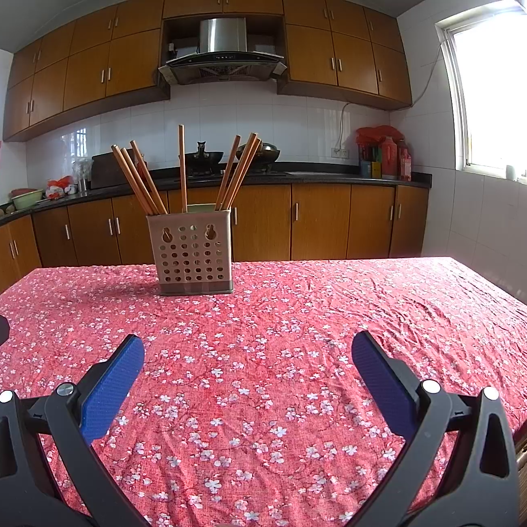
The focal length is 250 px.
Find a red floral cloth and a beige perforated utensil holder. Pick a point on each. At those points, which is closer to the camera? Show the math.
Red floral cloth: pixel (249, 418), depth ≈ 19.8 cm
Beige perforated utensil holder: pixel (191, 244), depth ≈ 38.4 cm
Comparison: 19.8 < 38.4
Closer: red floral cloth
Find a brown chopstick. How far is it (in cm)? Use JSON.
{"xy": [159, 205], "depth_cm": 35.0}
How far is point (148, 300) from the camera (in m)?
0.402
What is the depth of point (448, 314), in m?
0.316
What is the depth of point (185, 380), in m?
0.241
